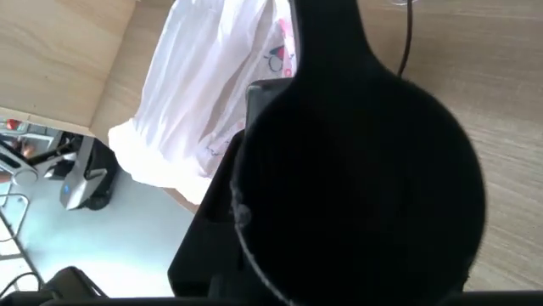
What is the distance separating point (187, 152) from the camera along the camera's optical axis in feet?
1.44

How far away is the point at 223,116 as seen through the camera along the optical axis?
44.5 cm

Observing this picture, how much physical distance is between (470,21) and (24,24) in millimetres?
725

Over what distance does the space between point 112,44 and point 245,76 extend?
405mm

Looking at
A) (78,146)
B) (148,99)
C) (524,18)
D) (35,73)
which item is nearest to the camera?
(524,18)

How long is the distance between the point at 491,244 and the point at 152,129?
0.43m

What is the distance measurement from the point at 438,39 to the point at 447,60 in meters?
0.03

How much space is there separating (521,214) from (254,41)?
39.2cm

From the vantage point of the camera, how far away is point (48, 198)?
222.4 cm

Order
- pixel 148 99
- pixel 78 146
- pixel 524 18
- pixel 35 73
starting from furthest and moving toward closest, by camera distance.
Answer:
pixel 78 146
pixel 35 73
pixel 148 99
pixel 524 18

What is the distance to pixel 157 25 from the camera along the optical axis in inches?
23.79

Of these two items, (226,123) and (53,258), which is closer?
(226,123)

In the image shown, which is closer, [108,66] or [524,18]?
[524,18]

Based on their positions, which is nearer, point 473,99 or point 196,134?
point 473,99

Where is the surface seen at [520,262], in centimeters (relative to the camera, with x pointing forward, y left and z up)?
(24.6, -22.2, -9.9)

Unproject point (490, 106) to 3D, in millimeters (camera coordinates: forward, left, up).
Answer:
(283, -225, 46)

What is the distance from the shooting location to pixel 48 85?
57.9 centimetres

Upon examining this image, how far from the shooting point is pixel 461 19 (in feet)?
1.03

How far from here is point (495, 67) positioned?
0.29 meters

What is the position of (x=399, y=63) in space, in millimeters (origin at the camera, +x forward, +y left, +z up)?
(336, -155, 107)

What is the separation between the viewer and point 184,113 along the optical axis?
17.16 inches

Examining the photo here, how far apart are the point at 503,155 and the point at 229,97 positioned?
352 mm

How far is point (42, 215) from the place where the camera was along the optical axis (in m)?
2.20
